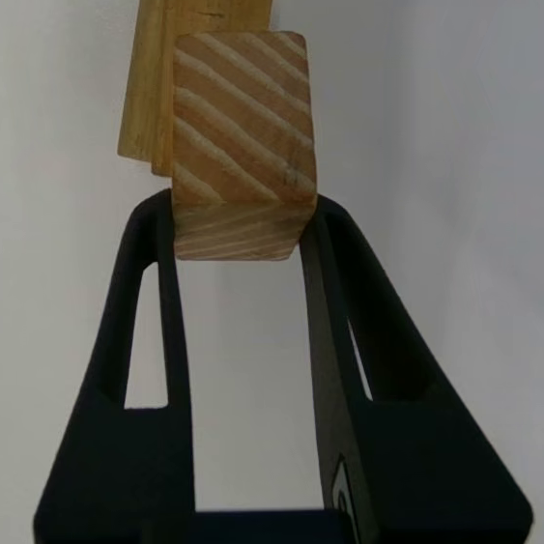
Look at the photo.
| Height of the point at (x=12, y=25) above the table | 0.0 cm. |
